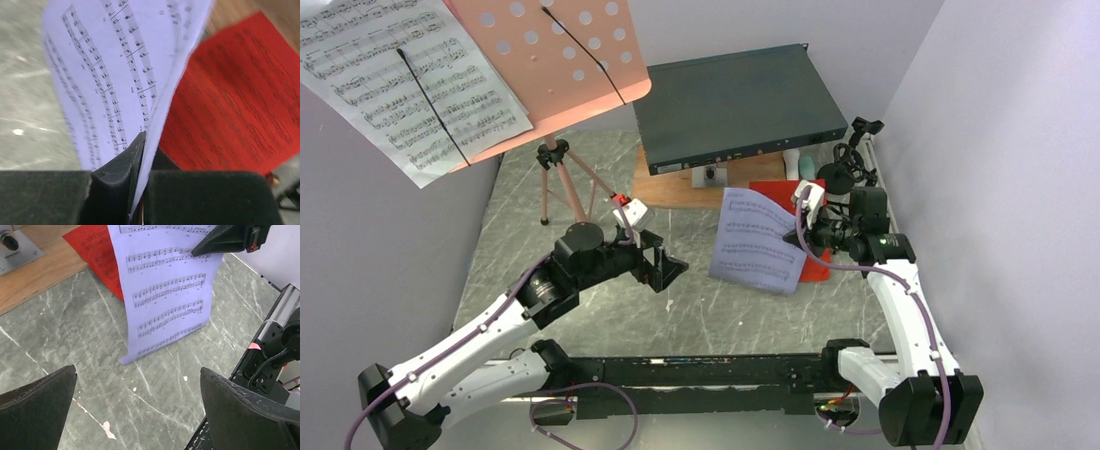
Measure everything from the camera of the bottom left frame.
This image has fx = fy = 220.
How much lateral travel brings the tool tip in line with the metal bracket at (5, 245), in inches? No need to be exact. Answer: 10 in to the left
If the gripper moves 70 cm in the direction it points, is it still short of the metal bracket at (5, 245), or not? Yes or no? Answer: no
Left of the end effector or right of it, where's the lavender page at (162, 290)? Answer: right
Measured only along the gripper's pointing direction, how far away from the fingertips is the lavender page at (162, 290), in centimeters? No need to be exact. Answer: 22 cm
